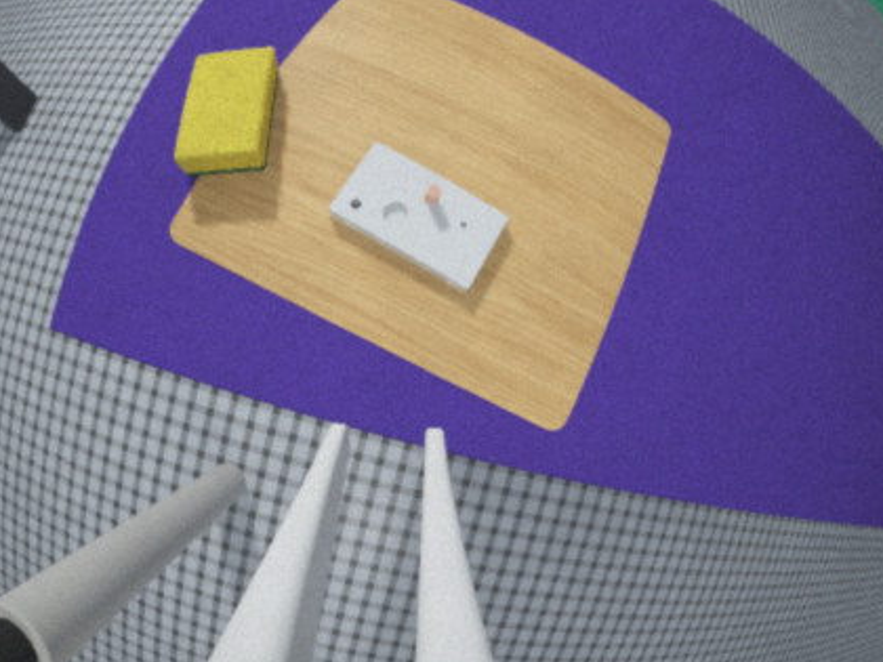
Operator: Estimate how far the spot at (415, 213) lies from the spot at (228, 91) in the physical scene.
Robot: 16.9 cm
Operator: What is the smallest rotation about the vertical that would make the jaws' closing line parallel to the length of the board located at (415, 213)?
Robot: 27°
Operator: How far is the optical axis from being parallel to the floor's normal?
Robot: 11°
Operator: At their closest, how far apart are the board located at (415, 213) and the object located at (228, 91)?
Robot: 6.2 cm
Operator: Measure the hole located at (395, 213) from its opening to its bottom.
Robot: 0.5 cm
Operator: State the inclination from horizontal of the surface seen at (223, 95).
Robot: 0°
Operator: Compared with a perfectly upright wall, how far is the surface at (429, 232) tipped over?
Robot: 90°
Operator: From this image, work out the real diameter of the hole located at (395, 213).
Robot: 1.8 cm
